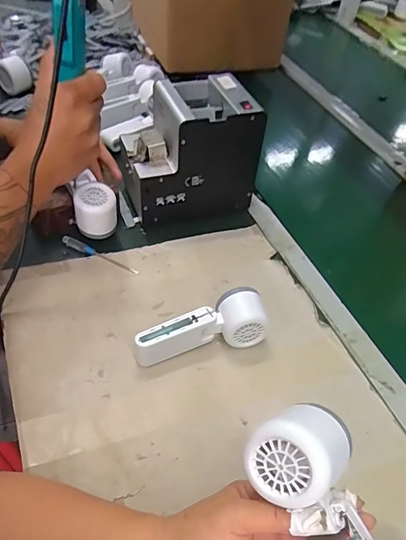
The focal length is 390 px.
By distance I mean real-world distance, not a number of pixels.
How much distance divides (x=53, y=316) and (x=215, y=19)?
0.80m

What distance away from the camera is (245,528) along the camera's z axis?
21.6 cm

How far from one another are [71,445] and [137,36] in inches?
42.26

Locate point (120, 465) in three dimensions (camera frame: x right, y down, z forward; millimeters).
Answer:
(-84, 198, 353)

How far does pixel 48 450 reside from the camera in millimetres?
363

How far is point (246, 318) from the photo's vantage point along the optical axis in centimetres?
46.9

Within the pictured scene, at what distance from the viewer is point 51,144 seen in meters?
0.51

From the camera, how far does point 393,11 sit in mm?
1622

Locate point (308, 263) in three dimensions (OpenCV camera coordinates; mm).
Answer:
(154, 8, 630)

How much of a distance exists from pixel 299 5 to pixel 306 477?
1594 millimetres

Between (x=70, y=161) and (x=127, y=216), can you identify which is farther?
(x=127, y=216)

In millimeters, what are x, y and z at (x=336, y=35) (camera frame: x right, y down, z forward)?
(395, -642, 1534)

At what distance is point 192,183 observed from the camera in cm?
64.9

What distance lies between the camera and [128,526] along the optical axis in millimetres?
242

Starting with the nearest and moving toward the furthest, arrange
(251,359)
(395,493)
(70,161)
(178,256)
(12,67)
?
(395,493) < (251,359) < (70,161) < (178,256) < (12,67)

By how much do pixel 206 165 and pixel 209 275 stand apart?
6.13 inches

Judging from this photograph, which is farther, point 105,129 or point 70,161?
point 105,129

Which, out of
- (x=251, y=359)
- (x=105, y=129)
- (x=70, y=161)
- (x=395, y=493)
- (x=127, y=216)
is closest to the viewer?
(x=395, y=493)

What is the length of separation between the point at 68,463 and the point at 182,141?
0.44 m

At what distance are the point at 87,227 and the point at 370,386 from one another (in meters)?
0.43

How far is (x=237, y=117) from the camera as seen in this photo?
24.46 inches

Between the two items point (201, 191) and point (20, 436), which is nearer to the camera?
point (20, 436)

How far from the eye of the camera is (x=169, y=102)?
665mm
